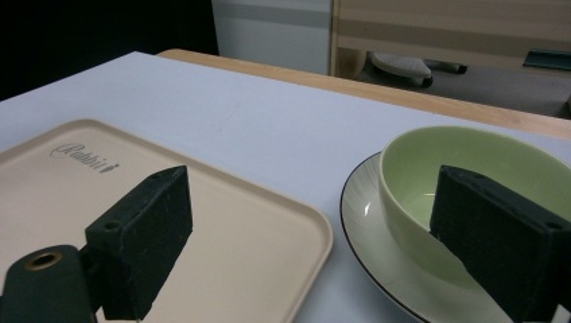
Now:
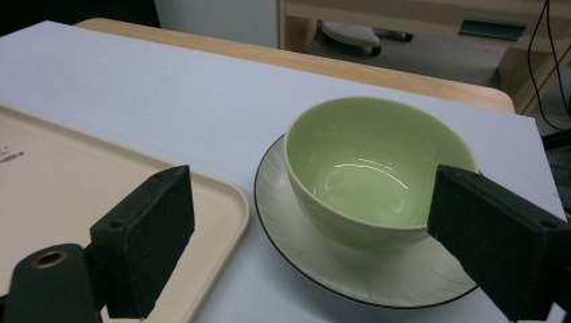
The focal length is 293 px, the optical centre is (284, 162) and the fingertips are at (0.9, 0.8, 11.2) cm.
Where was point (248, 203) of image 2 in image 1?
[331, 227]
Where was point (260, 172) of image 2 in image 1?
[344, 197]
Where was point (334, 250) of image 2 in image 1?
[426, 284]
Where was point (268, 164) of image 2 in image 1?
[351, 190]
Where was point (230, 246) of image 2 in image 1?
[316, 270]
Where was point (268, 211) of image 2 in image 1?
[354, 237]
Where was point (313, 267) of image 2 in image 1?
[405, 298]
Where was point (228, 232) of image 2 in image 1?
[311, 254]
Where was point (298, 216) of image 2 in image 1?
[384, 244]
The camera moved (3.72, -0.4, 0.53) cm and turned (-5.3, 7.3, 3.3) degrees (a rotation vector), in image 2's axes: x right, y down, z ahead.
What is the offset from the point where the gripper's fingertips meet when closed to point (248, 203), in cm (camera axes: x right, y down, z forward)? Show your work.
In image 1: (331, 227)
Lens distortion: small
Without the rotation = (331, 227) rotated by (5.3, -7.3, -3.3) degrees = (296, 197)
Shift in x = 296 - 248 = 48 px
Pixels from centre = 296 - 284 = 12 px
Depth = (focal length * move right - pixels from centre * move ahead) / shift = (293 * 3.72 - 12 * 0.53) / 48 = (1089.96 - 6.36) / 48 = 1083.6 / 48 = 22.6 cm
Right of the camera = (x - centre x) * depth / focal length = (248 - 284) * 22.6 / 293 = -2.8 cm
Down from the camera = (y - centre y) * depth / focal length = (203 - 162) * 22.6 / 293 = 3.2 cm
Offset = (right, down, depth) - fingertips = (-2.8, 3.2, 22.6) - (0.9, 0.8, 11.2) = (-3.7, 2.4, 11.4) cm
Between the fingers? no
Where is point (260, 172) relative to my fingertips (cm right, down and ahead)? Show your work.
In image 1: (344, 197)
Lens distortion: small
Without the rotation = (344, 197) rotated by (5.3, -7.3, -3.3) degrees = (307, 167)
Shift in x = 307 - 260 = 47 px
Pixels from centre = 307 - 284 = 23 px
Depth = (focal length * move right - pixels from centre * move ahead) / shift = (293 * 3.72 - 23 * 0.53) / 47 = (1089.96 - 12.19) / 47 = 1077.77 / 47 = 22.9 cm
Right of the camera = (x - centre x) * depth / focal length = (260 - 284) * 22.9 / 293 = -1.9 cm
Down from the camera = (y - centre y) * depth / focal length = (172 - 162) * 22.9 / 293 = 0.8 cm
Offset = (right, down, depth) - fingertips = (-1.9, 0.8, 22.9) - (0.9, 0.8, 11.2) = (-2.8, 0.0, 11.7) cm
Between the fingers? no
